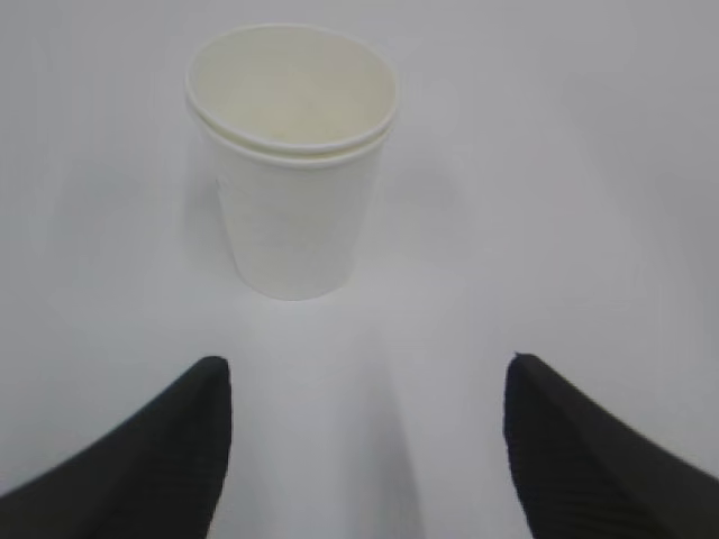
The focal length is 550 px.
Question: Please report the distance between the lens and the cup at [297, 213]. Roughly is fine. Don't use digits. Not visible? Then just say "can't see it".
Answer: Eighteen centimetres

